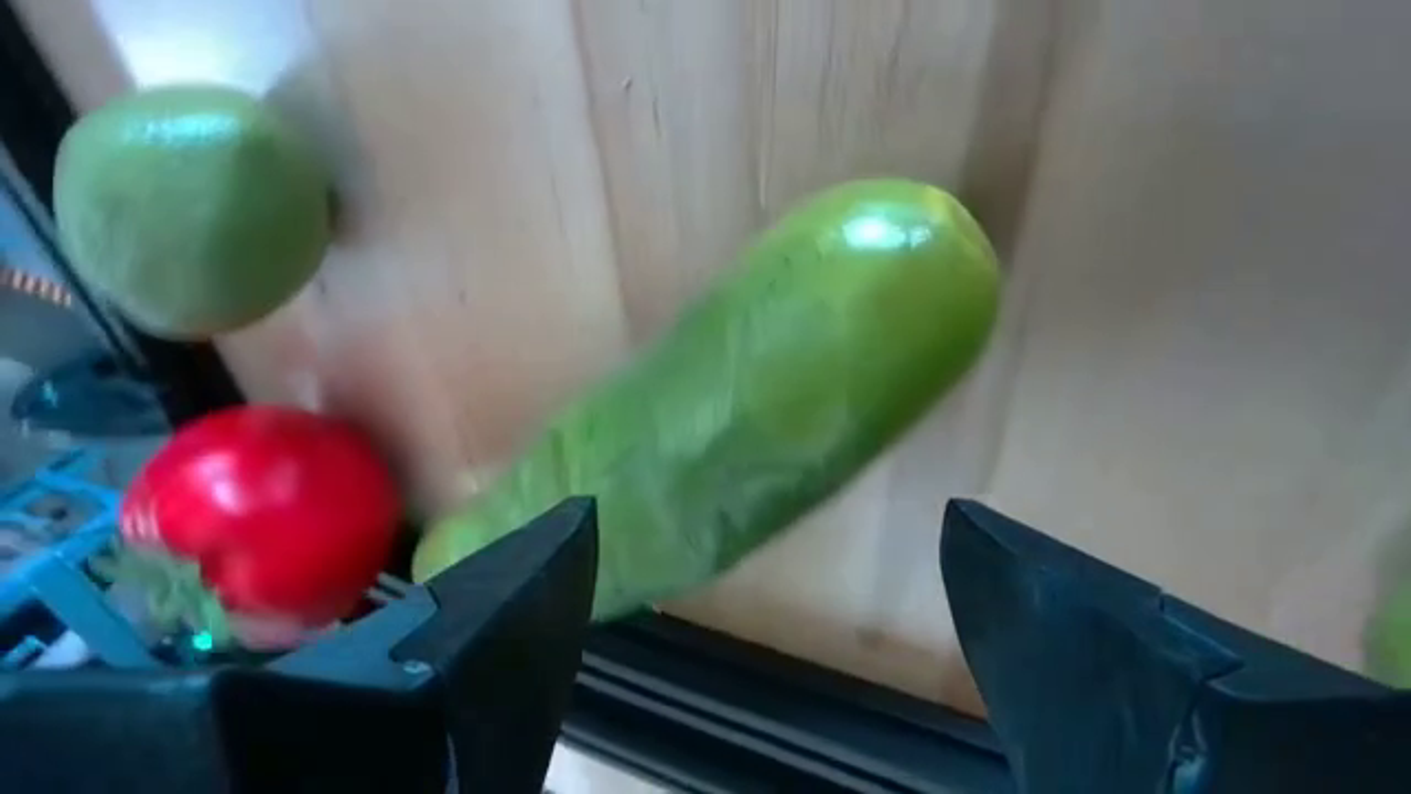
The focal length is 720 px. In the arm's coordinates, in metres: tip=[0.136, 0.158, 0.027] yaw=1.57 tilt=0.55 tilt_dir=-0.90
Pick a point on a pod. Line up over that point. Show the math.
Pod: at (759, 387)
Spot straight below the gripper: (794, 497)
Offset right in the picture ≈ -0.008 m
Offset up in the picture ≈ 0.018 m
Picture right, in the arm's axes = (cos(yaw), sin(yaw)) = (cos(1.57), sin(1.57)) = (0.001, 1.000)
Picture up, in the arm's axes = (-sin(yaw), cos(yaw)) = (-1.000, 0.001)
Move = offset right × picture right + offset up × picture up = -0.008 × (0.001, 1.000) + 0.018 × (-1.000, 0.001) = (-0.018, -0.008) m
Goal = tip + move = (0.136, 0.158) + (-0.018, -0.008) = (0.118, 0.150) m
Length of the move = √((-0.018)² + (-0.008)²) = 0.01970 m
Lined up already (within 0.02 m)? 0.01970 < 0.02, so yes
